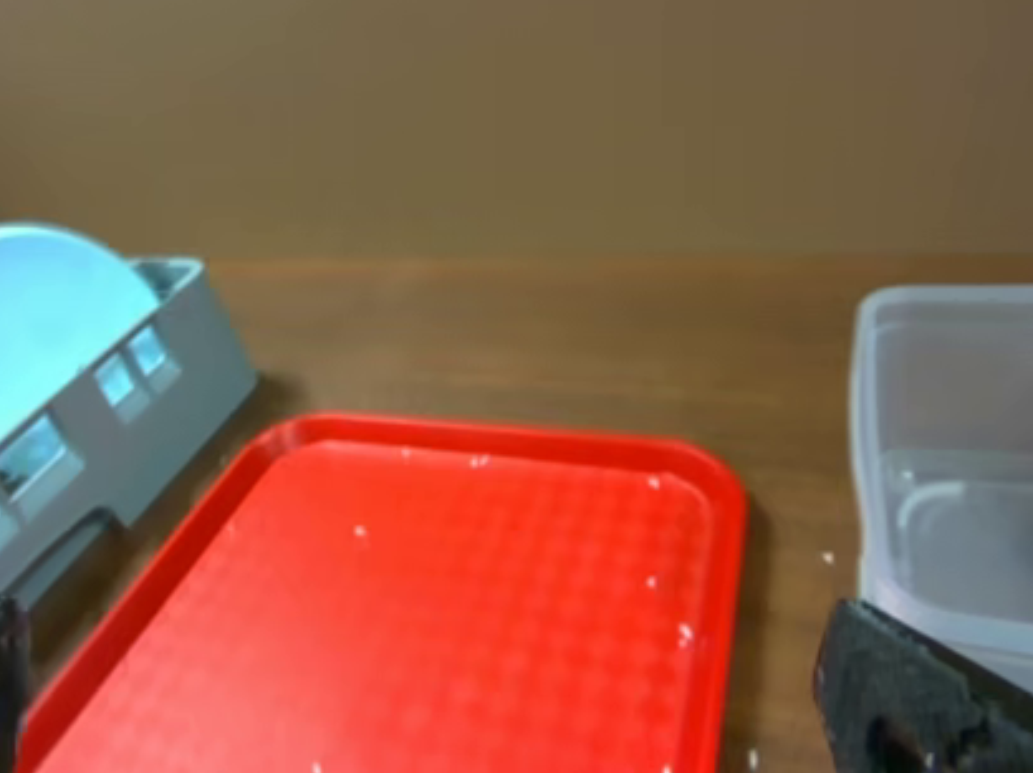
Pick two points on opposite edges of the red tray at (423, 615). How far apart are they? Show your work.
Real span ≈ 30.6 cm
Opposite edges: (119, 603), (733, 603)
Span in the image = 733 − 119 = 614 px
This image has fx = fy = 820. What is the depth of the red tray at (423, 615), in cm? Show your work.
Distance from the camera = focal length × real span ÷ span in the image = 820 × 30.6 ÷ 614 = 40.9 cm
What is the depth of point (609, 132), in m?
0.604
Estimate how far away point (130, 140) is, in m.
0.805
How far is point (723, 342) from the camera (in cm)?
53.1
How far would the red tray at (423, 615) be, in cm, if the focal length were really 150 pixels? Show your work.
Distance from the camera = focal length × real span ÷ span in the image = 150 × 30.6 ÷ 614 = 7.5 cm
